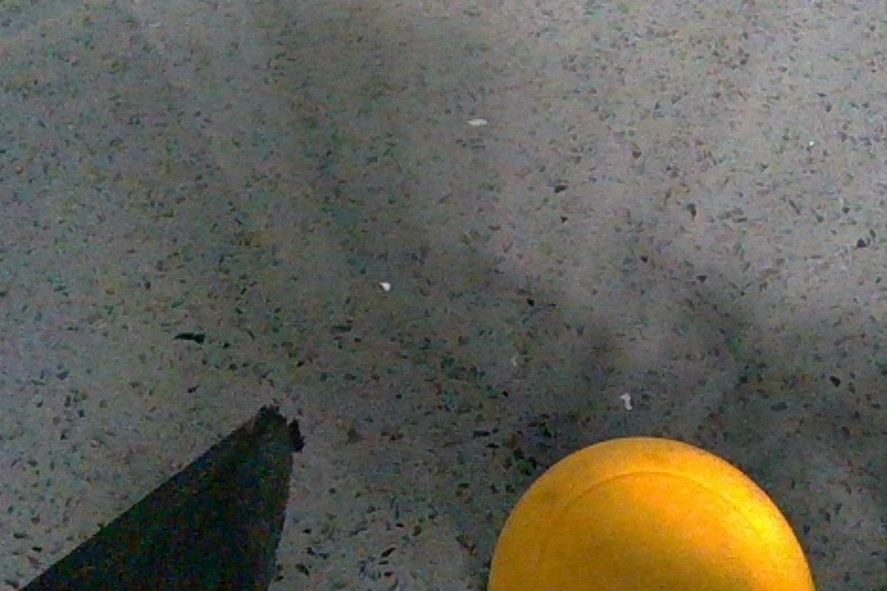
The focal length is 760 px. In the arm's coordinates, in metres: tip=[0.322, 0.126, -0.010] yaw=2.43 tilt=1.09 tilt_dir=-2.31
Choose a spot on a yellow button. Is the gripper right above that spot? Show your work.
Yellow button: at (655, 580)
Going straight down, the gripper lands at: (588, 437)
Error right in the picture: about 0.005 m
Error up in the picture: about -0.021 m
Picture right, in the arm's axes = (cos(yaw), sin(yaw)) = (cos(2.43), sin(2.43)) = (-0.757, 0.653)
Picture up, in the arm's axes = (-sin(yaw), cos(yaw)) = (-0.653, -0.757)
Move = error right * picture right + error up * picture up = 0.005 * (-0.757, 0.653) + (-0.021) * (-0.653, -0.757) = (0.010, 0.019) m
Goal = tip + move = (0.322, 0.126) + (0.010, 0.019) = (0.332, 0.145) m
Length of the move = sqrt(0.010^2 + 0.019^2) = 0.021 m
Lined up (within 0.02 m)? 0.021 >= 0.02, so no
